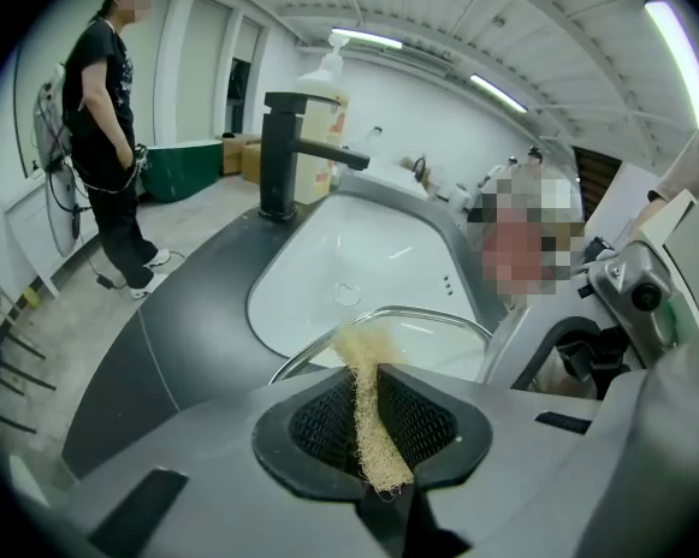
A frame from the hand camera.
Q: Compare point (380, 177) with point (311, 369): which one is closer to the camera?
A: Point (311, 369) is closer to the camera.
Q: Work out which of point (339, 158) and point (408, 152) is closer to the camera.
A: Point (339, 158), by the look of it.
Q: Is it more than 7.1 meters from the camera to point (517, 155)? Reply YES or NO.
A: NO.
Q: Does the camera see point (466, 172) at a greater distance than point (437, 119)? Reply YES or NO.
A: YES.
